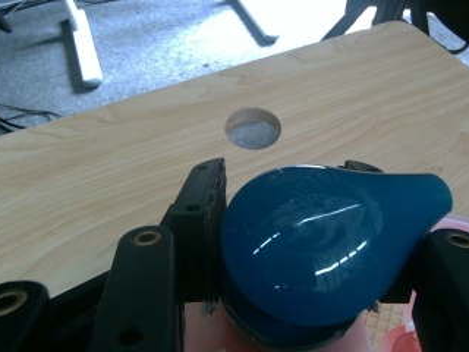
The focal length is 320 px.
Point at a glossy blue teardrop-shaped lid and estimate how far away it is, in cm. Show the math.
Pixel: (318, 245)
Edge pixels: (221, 250), (403, 264)
Size in pixels = sqrt((403 - 221)^2 + (264 - 250)^2) = 183 px
Physical size ≈ 4.3 cm
Distance = focal length * physical size / size in pixels = 320 * 4.3 / 183 = 7.5 cm
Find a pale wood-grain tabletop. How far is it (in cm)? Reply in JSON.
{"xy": [91, 176], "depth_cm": 25.1}
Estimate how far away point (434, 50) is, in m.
0.353
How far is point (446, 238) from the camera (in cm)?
7.2
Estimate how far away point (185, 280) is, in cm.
7.8
